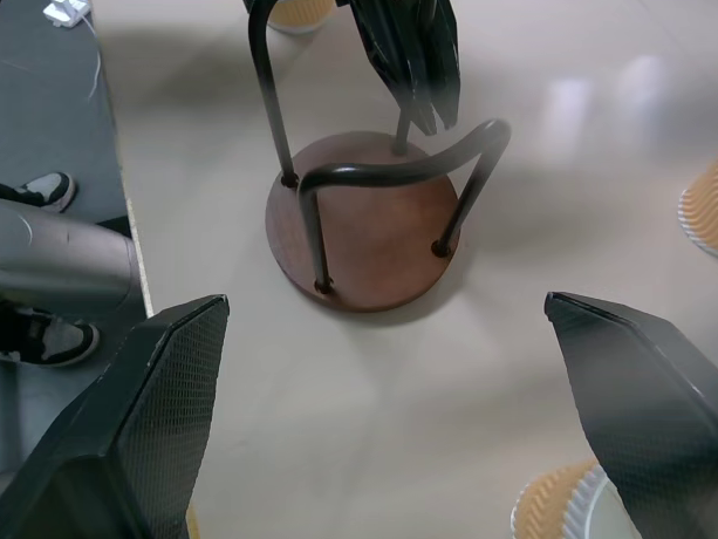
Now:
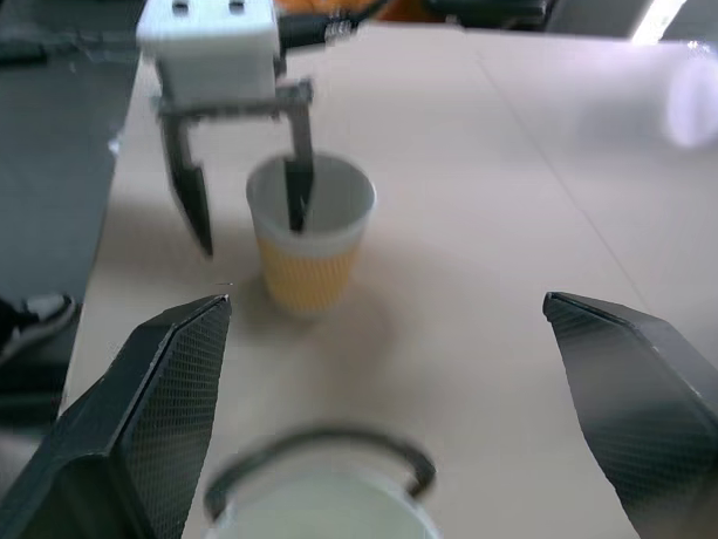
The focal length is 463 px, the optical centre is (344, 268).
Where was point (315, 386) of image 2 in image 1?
[327, 97]
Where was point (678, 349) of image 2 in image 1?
on the gripper
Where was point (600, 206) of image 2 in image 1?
out of view
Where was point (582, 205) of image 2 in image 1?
out of view
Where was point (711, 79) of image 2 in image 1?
out of view
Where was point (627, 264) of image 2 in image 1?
out of view
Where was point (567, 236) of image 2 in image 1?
out of view
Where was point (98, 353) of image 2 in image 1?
[129, 108]
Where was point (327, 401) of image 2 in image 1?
[340, 106]
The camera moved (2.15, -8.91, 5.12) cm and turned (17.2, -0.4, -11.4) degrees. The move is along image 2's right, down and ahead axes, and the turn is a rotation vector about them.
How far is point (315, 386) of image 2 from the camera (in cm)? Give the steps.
Same point in image 1: (327, 97)
Lens distortion: small
With the camera's turn undone = (327, 97) rotated by (-17.2, 0.4, 11.4) degrees = (350, 243)
Parallax in y = 243 − 386 = -143 px
Pixels from centre = 243 − 268 = -25 px
Depth = (focal length × move down − pixels from centre × move ahead) / parallax = (463 × (-8.91) − (-25) × 5.12) / (-143) = (-4125.33 − (-128)) / (-143) = -3997.33 / (-143) = 28.0 cm
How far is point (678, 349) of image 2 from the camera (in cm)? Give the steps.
Same point in image 1: it moves with the camera, so can't triangulate
Depth ≈ 6.9 cm
